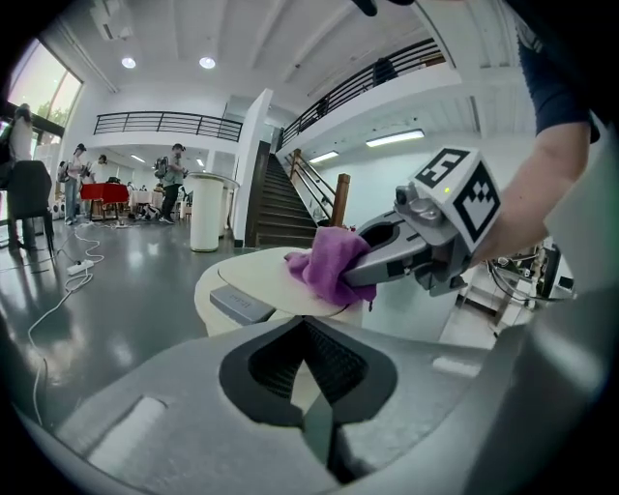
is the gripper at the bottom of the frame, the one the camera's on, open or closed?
It's open, with a gap between the black jaws and nothing held in them.
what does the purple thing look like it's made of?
It looks like soft fabric, probably a cleaning cloth or towel.
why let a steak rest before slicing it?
So it keeps more of its juices.
Which is closer to the camera if you compare the dark staircase near (280, 208) and the white cylindrical stand near (206, 215)?
white cylindrical stand
Is pixel (358, 128) nearer the camera than pixel (309, 116) is?
Yes.
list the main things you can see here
Two grippers, a purple cloth, a round pale table with a grey box on it, a staircase, railings, a white cylindrical stand, a white cable on the floor, a person's arm and some people in the background.
Estimate how far from the lens pixel (294, 208) is. Answer in metres.
2.91
